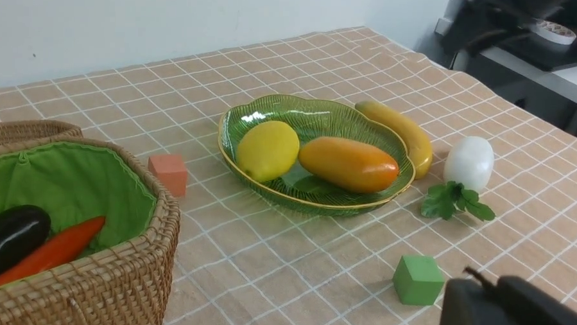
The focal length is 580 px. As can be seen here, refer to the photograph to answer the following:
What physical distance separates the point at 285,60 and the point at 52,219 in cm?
67.6

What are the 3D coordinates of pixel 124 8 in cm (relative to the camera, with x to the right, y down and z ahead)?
(-24.9, -23.4, 87.5)

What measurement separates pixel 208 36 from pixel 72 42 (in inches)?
10.02

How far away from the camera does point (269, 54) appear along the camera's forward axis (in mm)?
1122

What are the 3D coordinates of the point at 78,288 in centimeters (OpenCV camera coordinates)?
(-13.5, 8.1, 36.7)

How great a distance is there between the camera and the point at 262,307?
1.863 ft

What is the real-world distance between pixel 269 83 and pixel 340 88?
0.438 ft

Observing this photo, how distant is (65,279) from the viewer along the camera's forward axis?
370 mm

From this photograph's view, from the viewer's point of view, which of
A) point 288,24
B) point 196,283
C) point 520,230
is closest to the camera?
point 196,283

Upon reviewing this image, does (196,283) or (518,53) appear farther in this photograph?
(518,53)

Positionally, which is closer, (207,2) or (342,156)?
(342,156)

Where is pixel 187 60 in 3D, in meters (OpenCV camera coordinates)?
(-0.180, -0.182, 1.024)

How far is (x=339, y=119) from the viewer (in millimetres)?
835

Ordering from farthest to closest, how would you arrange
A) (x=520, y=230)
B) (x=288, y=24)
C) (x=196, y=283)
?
(x=288, y=24) > (x=520, y=230) > (x=196, y=283)

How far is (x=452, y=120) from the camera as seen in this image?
1036 millimetres

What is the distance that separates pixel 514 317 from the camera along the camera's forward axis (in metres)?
0.100

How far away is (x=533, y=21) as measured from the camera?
556 mm

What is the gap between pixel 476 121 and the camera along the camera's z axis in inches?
41.39

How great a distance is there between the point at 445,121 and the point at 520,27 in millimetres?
469

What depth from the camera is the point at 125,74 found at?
93.4cm

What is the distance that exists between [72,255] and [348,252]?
0.312m

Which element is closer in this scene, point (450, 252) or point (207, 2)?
point (450, 252)

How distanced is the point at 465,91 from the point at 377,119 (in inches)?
16.38
